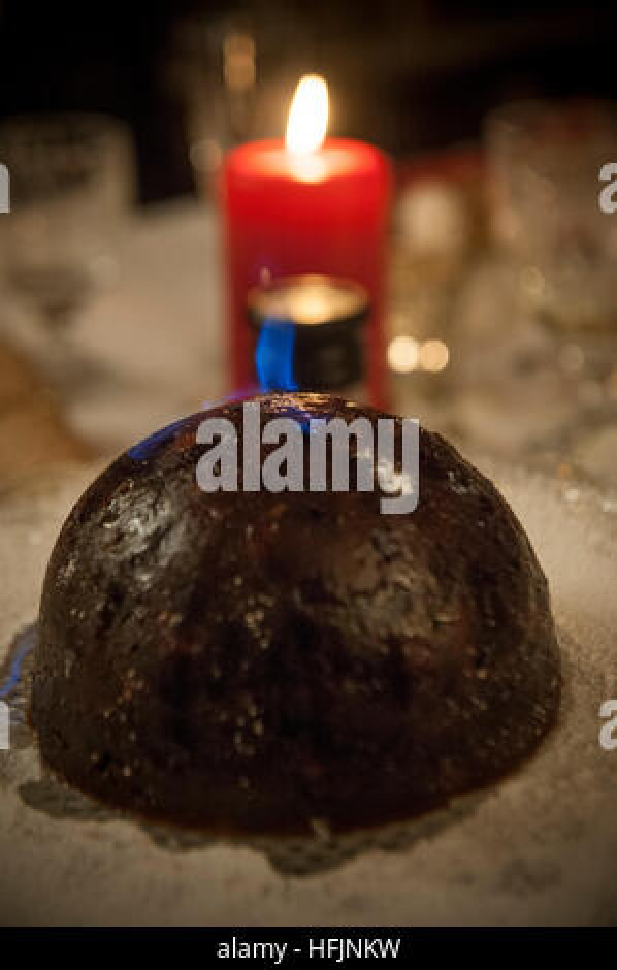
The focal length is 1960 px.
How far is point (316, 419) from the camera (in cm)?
54.4
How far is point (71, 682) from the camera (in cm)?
53.8
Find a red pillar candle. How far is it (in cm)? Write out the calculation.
Location: (308, 221)
Edge pixels: (304, 81), (378, 403)
Apparent size = sqrt((378 - 304)^2 + (403 - 81)^2) = 330 px
Real size ≈ 13.6 cm
Distance = focal length * real size / apparent size = 1960 * 13.6 / 330 = 80.8 cm
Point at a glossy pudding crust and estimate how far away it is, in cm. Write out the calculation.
Location: (289, 642)
Edge pixels: (42, 642), (554, 642)
Apparent size = 554 - 42 = 512 px
Real size ≈ 13.7 cm
Distance = focal length * real size / apparent size = 1960 * 13.7 / 512 = 52.4 cm
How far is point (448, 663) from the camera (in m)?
0.52
